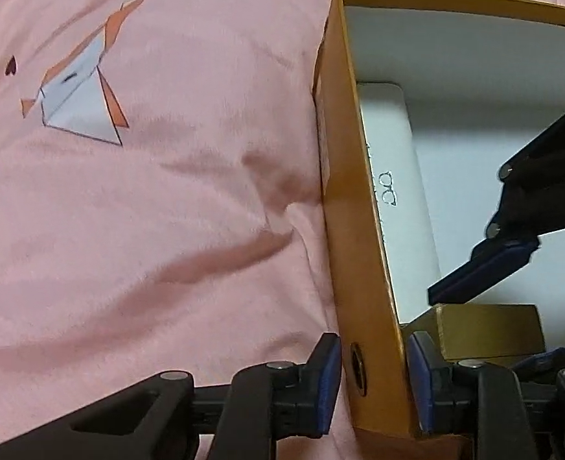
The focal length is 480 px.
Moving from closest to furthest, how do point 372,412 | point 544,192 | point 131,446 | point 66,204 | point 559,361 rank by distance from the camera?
point 131,446
point 559,361
point 544,192
point 372,412
point 66,204

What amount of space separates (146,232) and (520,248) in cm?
16.4

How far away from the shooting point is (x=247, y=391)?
0.10m

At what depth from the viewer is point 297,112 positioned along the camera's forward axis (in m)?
0.28

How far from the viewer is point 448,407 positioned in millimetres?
97

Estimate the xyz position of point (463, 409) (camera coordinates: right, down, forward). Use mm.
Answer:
(38, 40, 95)

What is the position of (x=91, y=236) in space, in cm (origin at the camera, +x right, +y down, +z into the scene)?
(-8.8, 0.3, 21.0)

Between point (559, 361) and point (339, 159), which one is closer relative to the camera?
point (559, 361)

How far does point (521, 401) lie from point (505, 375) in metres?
0.01

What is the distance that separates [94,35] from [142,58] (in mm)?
63

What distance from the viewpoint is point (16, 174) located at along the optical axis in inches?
8.66

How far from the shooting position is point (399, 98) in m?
0.31

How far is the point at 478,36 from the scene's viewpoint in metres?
0.26

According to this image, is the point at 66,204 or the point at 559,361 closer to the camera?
the point at 559,361

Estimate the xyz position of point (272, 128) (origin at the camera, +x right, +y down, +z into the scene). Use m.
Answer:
(-0.006, -0.056, 0.262)

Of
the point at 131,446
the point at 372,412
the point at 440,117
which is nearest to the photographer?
the point at 131,446

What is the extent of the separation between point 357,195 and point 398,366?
0.08 metres

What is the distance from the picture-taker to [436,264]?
0.27m

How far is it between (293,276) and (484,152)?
0.565 ft

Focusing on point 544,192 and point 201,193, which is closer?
point 544,192

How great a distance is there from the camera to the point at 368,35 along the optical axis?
0.856ft

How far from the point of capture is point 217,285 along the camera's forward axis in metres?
0.23

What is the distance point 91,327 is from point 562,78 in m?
0.34
